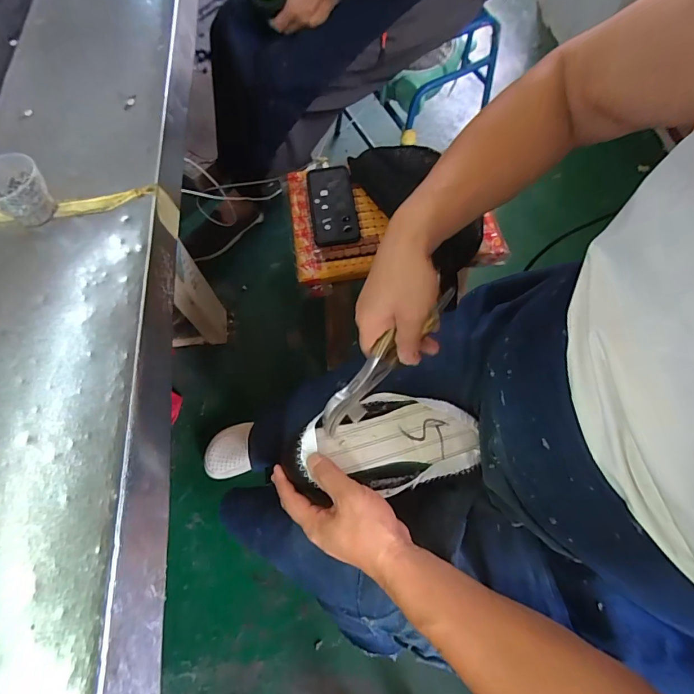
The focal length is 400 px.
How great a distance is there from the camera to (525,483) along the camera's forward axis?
1.249 ft

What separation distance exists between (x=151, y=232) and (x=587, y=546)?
501 mm

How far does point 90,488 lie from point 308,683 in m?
0.79

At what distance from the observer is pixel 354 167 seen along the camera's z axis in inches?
29.01

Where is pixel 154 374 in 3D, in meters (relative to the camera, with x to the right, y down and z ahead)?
(-0.513, 0.069, 1.054)

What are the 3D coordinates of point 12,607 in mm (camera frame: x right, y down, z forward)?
(-250, 193, 299)

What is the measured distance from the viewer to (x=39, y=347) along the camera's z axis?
0.36m

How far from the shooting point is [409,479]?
42.2 centimetres

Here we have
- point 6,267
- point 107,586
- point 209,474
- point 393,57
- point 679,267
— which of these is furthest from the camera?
point 209,474

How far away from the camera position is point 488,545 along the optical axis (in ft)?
1.36

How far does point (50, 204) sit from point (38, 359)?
179mm

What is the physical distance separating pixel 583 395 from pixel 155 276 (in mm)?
403

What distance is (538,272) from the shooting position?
0.52 m

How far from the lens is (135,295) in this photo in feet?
1.26

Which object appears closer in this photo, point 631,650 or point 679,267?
point 679,267

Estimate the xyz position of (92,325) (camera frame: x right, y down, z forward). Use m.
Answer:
(-0.245, -0.021, 0.377)

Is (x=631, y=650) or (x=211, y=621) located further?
(x=211, y=621)

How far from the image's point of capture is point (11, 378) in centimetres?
35.6

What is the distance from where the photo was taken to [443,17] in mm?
800

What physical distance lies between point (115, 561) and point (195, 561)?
29.28 inches

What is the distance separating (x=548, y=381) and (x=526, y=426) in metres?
0.05

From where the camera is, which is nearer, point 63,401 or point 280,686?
point 63,401

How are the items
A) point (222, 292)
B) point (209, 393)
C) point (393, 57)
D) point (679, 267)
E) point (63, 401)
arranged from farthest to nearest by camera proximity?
point (222, 292) > point (209, 393) > point (393, 57) > point (63, 401) > point (679, 267)
